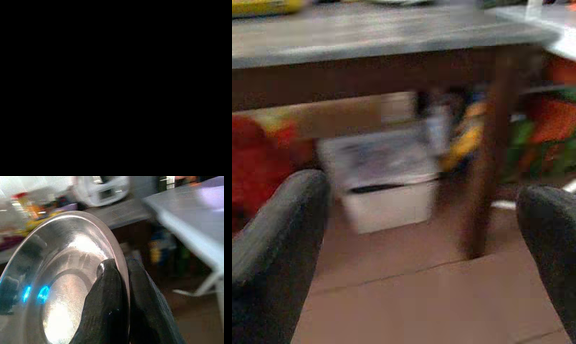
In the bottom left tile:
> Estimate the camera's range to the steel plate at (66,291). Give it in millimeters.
approximately 146 millimeters
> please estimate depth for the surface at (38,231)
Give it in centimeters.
approximately 15.2 centimeters
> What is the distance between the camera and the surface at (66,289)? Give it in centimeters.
approximately 14.7 centimeters
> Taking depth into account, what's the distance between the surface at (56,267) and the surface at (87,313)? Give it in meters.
approximately 0.124 meters
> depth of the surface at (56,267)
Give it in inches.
approximately 6.6 inches
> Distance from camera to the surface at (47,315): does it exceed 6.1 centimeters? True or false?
true
